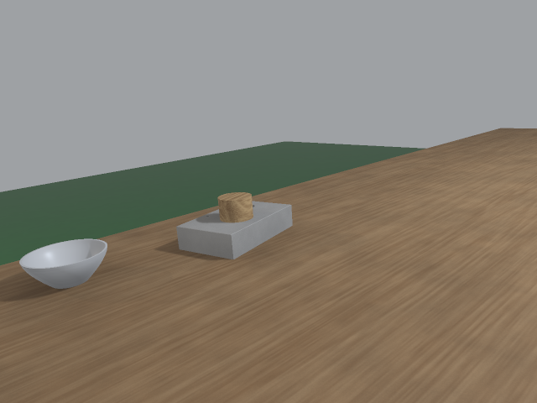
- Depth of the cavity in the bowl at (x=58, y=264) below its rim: 2.5 cm
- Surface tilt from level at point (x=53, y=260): 53°
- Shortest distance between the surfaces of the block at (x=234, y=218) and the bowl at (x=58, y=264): 8.1 cm
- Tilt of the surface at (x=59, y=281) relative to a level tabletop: 49°
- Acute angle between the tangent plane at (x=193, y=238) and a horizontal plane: 90°
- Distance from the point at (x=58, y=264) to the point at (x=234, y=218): 19.3 cm
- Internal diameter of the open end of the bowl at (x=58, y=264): 7.7 cm
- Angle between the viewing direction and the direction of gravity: 76°
